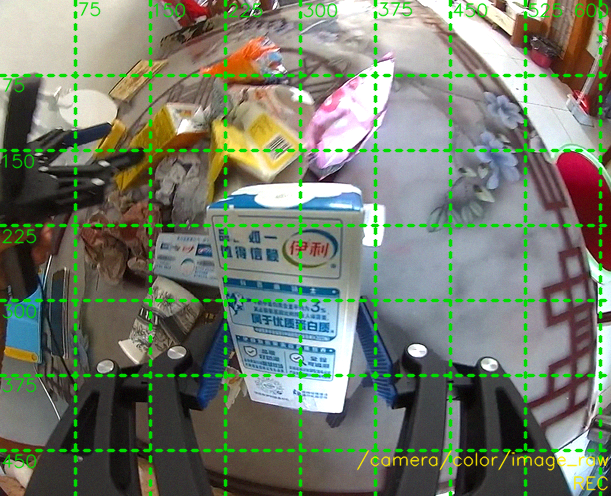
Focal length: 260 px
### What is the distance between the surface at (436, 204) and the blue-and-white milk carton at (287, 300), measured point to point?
Roughly 17.8 centimeters in a straight line.

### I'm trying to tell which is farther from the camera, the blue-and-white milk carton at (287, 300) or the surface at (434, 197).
Probably the surface at (434, 197).

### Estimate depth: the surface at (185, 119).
Depth: 20.9 centimeters.

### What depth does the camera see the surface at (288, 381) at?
10.4 centimeters from the camera.

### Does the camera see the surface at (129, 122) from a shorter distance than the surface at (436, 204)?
No

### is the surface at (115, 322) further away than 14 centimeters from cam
Yes

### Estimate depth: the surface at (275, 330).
Looks like 9.2 centimeters.

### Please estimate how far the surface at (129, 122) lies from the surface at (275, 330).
About 54.5 centimeters apart.

